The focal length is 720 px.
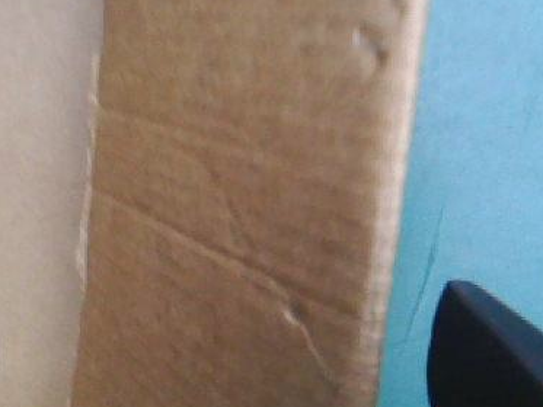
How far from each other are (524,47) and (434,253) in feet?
0.214

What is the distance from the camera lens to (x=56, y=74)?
20.8cm

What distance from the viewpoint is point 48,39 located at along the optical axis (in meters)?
0.207

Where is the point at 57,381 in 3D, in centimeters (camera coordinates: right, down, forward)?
(-6.7, 5.5, 22.5)

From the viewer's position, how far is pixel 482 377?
107 millimetres

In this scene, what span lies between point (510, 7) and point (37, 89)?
0.140m

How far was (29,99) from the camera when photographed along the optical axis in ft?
0.688

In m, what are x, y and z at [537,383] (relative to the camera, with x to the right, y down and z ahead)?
(0.032, 0.021, 0.094)

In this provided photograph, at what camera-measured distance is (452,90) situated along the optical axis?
0.213 m

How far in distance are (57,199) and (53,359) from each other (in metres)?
0.050

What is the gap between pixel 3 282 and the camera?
219 mm

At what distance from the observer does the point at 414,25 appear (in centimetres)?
10.6

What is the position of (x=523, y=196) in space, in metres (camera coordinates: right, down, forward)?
(0.073, -0.002, 0.219)

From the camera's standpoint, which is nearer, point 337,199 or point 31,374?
point 337,199

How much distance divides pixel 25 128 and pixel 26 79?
0.049 feet

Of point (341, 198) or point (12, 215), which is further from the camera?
point (12, 215)

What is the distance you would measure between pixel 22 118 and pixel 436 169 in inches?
4.90

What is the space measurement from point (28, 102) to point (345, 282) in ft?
0.438

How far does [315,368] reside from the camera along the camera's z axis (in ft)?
0.402

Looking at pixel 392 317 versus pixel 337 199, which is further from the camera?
pixel 392 317

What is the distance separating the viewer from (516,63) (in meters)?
0.212
